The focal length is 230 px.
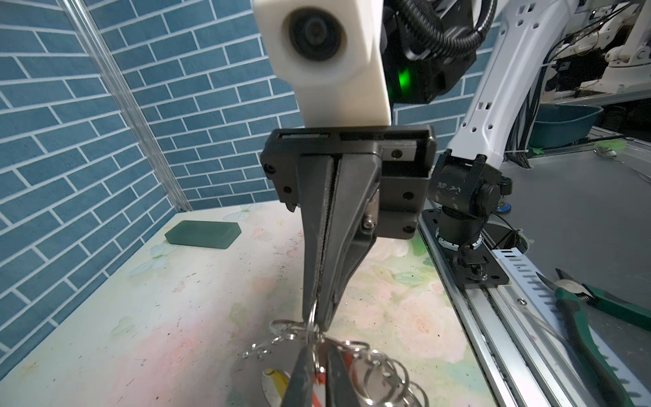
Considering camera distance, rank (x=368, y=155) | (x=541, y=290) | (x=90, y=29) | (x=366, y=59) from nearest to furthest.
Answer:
1. (x=366, y=59)
2. (x=368, y=155)
3. (x=541, y=290)
4. (x=90, y=29)

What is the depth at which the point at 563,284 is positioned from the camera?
302mm

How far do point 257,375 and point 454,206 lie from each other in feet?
1.136

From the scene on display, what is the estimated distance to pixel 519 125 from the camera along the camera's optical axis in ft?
1.811

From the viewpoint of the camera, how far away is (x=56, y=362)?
374 millimetres

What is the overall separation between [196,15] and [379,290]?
67.0 centimetres

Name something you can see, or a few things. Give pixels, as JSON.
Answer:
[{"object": "yellow key", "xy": [275, 379]}]

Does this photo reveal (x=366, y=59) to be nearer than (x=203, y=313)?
Yes

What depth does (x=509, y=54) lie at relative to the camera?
27.7 cm

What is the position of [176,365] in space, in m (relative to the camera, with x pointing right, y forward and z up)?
(-0.202, 0.330, -0.192)

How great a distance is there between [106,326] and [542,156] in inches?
40.84

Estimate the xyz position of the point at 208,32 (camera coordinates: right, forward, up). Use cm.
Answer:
(-25.0, 52.9, 41.3)

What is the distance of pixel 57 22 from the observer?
1.645 ft

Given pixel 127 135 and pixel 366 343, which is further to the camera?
pixel 127 135

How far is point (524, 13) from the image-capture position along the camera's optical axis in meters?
0.266

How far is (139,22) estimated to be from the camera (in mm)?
533

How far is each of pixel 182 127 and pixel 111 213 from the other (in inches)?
10.95

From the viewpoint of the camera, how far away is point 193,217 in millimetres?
697
